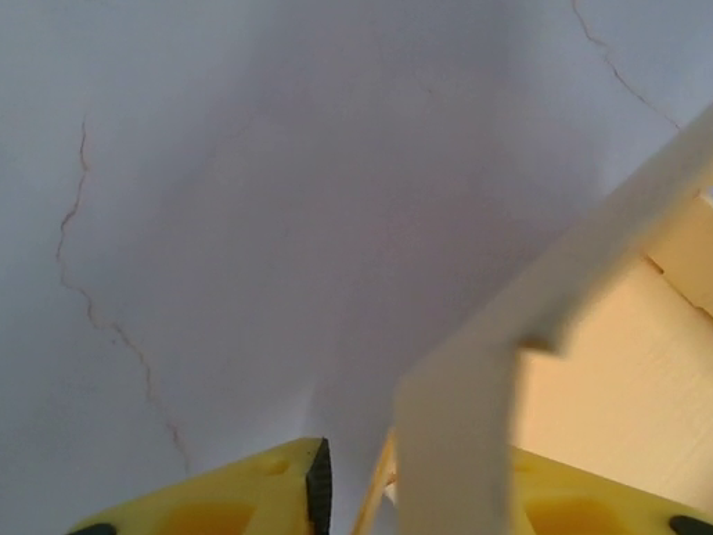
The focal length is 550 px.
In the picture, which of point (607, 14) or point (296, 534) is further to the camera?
point (607, 14)

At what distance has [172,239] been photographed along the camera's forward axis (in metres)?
0.22

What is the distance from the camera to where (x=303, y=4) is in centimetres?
26.4

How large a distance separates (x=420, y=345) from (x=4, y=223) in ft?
0.56

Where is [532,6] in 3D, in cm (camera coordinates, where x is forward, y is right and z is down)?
(27.2, 9.0, -13.4)

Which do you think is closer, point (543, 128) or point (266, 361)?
point (266, 361)

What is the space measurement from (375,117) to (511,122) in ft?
0.21

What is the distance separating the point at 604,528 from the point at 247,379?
15.4 centimetres

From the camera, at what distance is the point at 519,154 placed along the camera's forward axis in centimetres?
24.2

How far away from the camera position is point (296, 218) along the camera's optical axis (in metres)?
0.23

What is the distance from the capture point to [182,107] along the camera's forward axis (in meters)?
0.24

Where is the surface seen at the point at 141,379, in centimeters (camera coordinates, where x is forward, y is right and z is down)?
(20.1, -7.8, 4.0)

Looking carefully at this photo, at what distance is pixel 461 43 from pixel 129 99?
0.16 m

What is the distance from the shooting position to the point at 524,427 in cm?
20.1

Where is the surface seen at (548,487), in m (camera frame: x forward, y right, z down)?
(0.071, 0.025, 0.029)

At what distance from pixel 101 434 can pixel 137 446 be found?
0.01 meters

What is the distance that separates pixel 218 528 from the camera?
0.07 m

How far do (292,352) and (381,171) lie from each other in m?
0.09

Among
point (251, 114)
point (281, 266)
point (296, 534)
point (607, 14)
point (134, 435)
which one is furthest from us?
point (607, 14)

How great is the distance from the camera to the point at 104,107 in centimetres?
23.9

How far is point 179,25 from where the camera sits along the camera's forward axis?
0.841 ft

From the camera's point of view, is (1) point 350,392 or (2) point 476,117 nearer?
(1) point 350,392

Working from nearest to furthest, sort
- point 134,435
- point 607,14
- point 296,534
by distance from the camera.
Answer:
point 296,534, point 134,435, point 607,14
